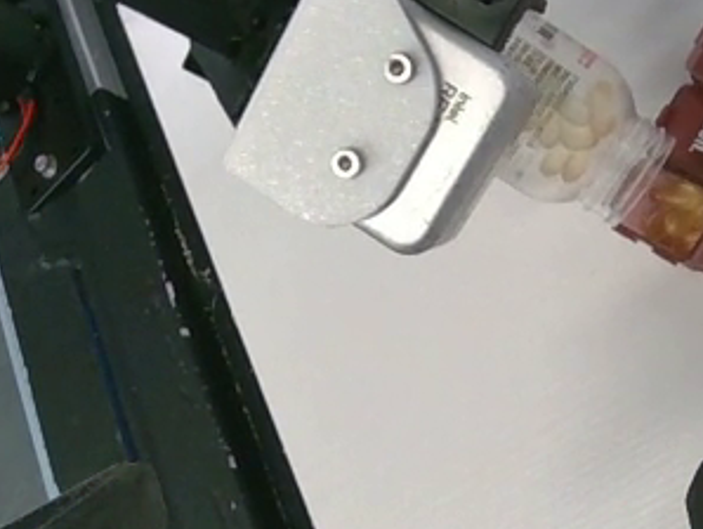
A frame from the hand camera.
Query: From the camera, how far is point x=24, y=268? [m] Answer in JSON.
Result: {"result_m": 0.574}
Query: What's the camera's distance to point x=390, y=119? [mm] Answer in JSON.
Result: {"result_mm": 172}
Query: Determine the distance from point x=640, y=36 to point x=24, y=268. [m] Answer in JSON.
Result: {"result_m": 0.383}
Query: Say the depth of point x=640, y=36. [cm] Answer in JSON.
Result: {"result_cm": 36.8}
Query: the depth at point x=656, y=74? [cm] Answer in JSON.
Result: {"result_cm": 36.0}
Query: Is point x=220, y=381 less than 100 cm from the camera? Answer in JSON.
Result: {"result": true}
